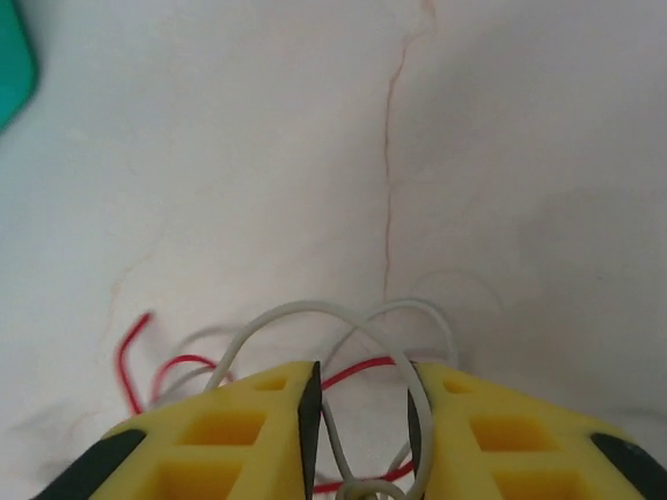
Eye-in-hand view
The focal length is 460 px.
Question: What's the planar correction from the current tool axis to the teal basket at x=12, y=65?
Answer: left: 133 mm, then up: 49 mm

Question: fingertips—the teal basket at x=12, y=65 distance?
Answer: 178 mm

